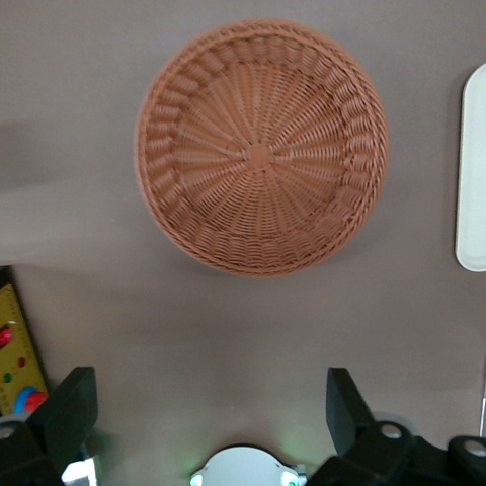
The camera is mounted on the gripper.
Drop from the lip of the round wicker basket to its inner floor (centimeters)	5.1 cm
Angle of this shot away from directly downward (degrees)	19°
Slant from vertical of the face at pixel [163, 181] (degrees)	29°
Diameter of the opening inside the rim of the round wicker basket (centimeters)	27.4 cm
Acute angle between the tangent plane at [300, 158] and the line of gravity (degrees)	88°
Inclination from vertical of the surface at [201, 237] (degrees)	28°
